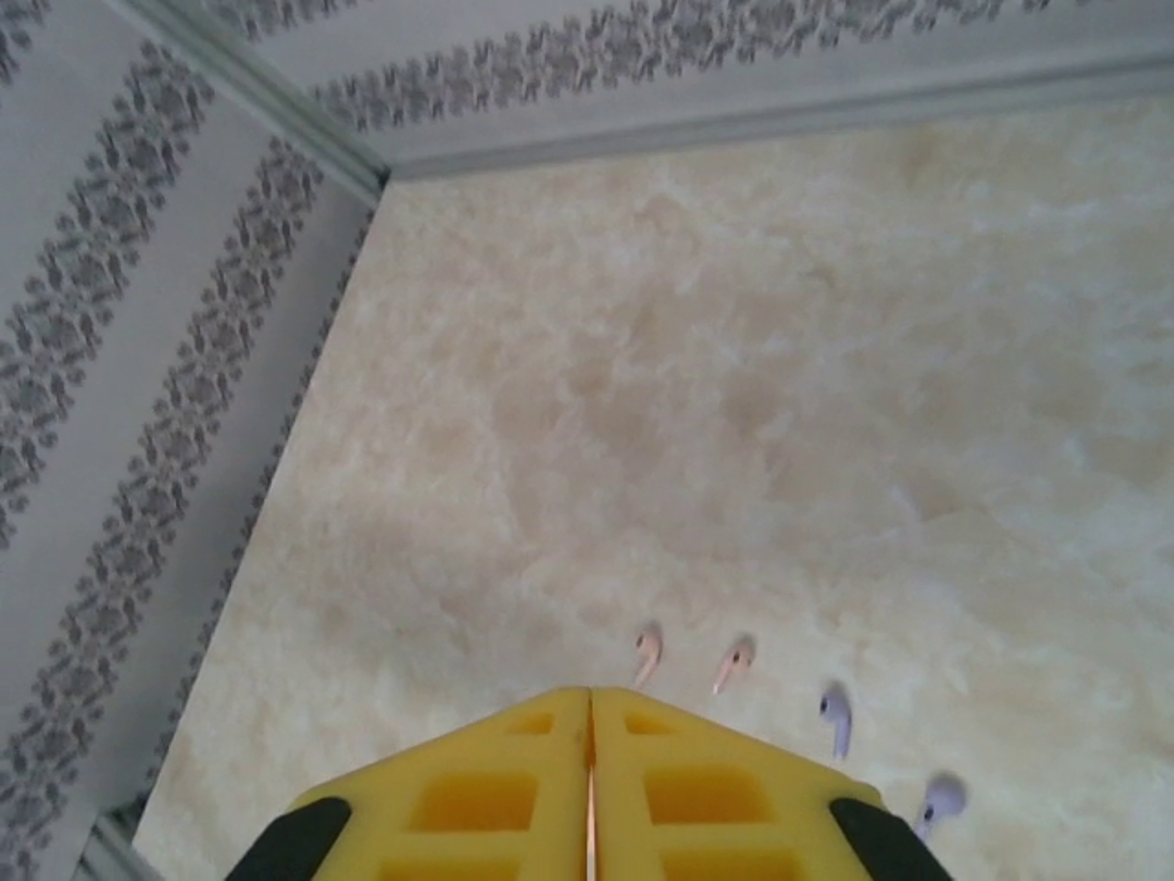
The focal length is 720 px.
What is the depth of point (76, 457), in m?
0.648
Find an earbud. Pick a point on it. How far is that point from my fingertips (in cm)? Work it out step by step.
Where the fingertips would meet: at (592, 721), depth ≈ 9.3 cm
Earbud: at (833, 702), depth ≈ 38.7 cm
Ahead = object depth - fingertip depth = 38.7 - 9.3 = 29.4 cm
Right of the fingertips ≈ 13.2 cm
Down from the fingertips ≈ 10.1 cm
Total distance = √(ahead² + right² + down²) = √(29.4² + 13.2² + 10.1²) = 33.8 cm
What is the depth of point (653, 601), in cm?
46.4
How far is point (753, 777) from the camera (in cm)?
6.8
